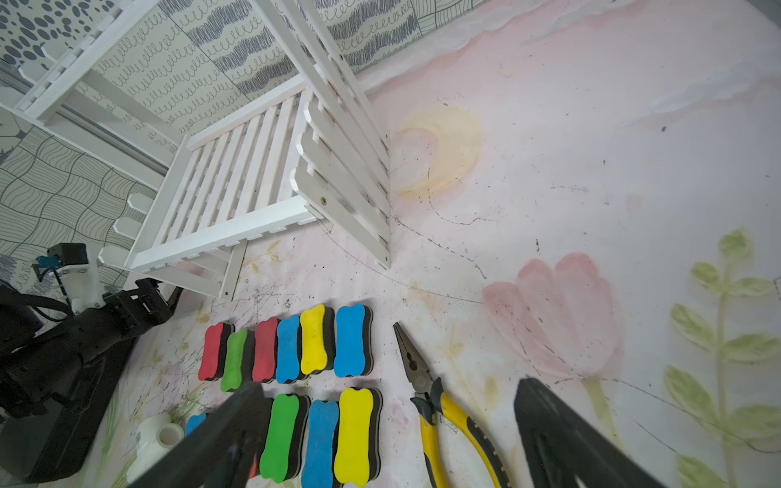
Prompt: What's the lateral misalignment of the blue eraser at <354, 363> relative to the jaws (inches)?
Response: left: 1.4

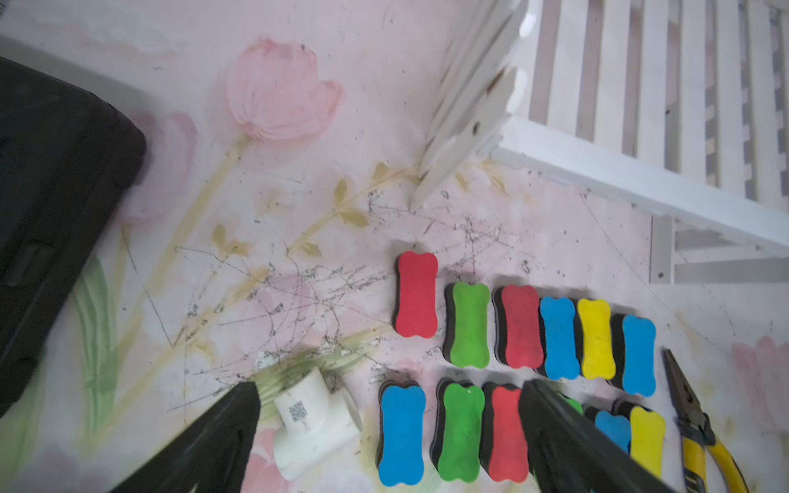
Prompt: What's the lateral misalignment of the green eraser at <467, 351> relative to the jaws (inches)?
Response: right: 2.7

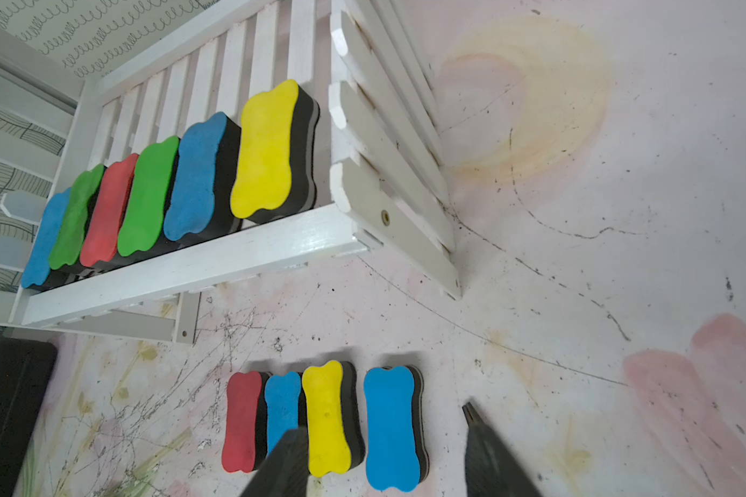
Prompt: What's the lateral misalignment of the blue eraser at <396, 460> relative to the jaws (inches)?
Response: right: 0.3

